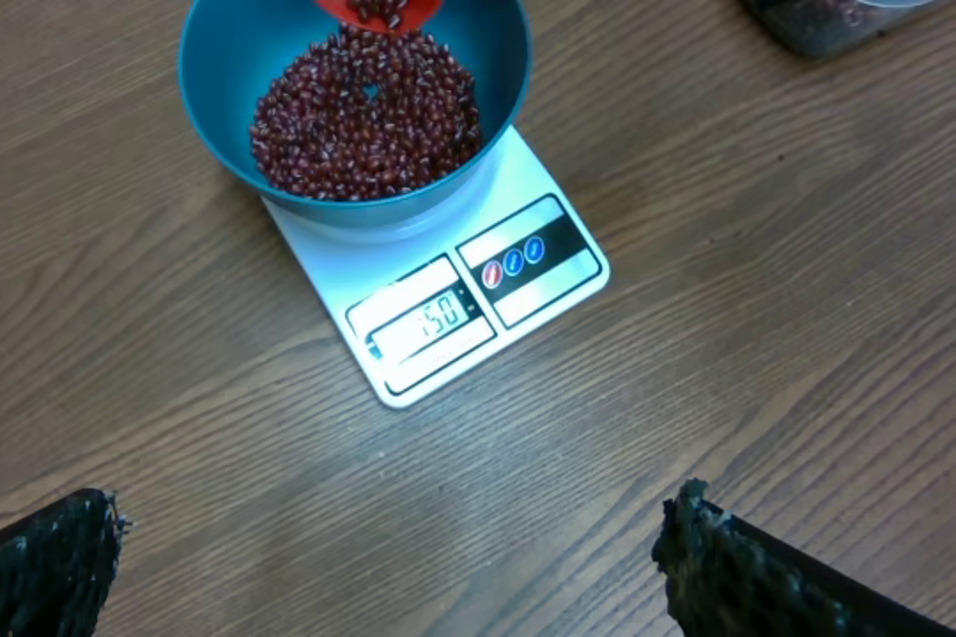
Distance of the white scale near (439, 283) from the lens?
About 0.325 m.
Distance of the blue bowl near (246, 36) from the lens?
About 0.312 m.
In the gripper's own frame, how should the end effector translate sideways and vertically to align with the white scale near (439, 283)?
0.024 m to the right; 0.052 m down.
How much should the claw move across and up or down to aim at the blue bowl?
0.082 m to the left; 0.074 m up.
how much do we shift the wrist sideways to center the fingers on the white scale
0.024 m to the right.
